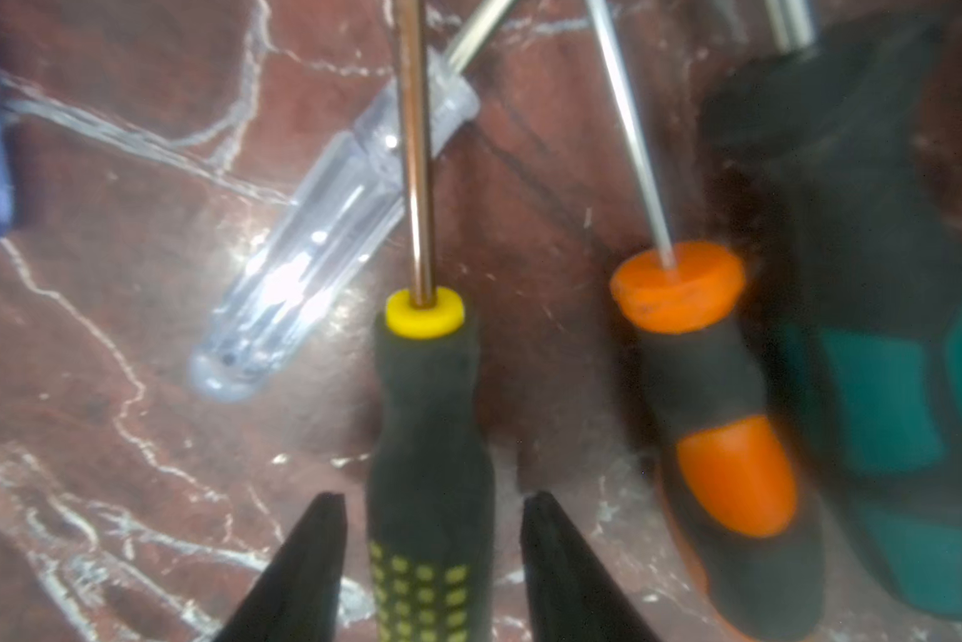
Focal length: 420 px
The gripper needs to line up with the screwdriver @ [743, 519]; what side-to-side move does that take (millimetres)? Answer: 54 millimetres right
